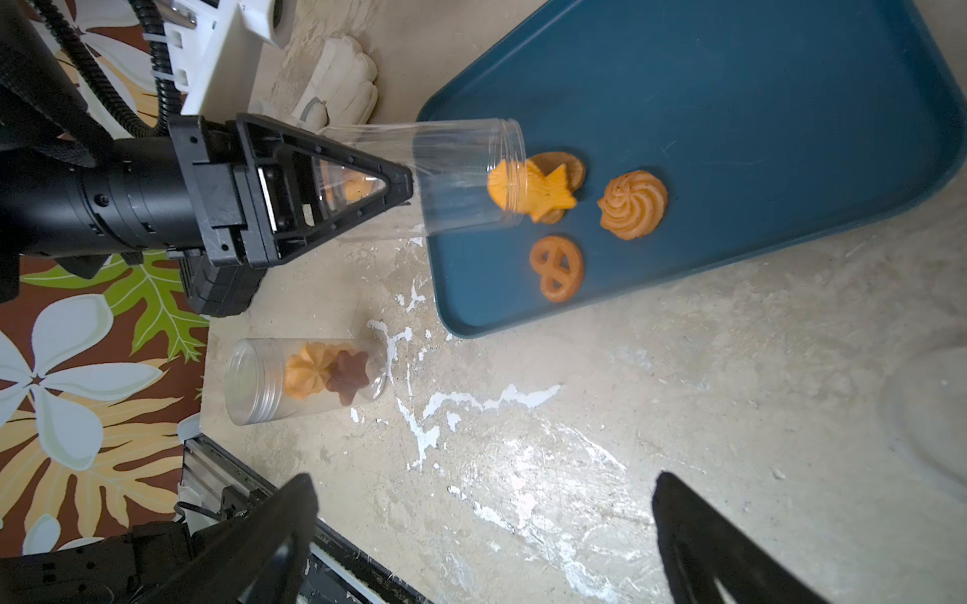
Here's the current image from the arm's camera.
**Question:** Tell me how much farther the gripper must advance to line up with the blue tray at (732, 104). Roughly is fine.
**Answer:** Looks like 17 cm.

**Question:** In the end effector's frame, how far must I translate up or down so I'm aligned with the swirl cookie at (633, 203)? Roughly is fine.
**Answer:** Shift 4 cm up.

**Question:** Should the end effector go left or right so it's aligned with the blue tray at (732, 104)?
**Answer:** The answer is right.

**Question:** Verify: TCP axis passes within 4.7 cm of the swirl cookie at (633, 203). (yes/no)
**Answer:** no

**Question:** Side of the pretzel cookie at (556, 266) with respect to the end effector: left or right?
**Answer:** Pretty sure it's right.

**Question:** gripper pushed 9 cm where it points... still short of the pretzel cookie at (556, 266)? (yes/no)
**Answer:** yes

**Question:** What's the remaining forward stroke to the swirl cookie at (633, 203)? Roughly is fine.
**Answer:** Approx. 16 cm.

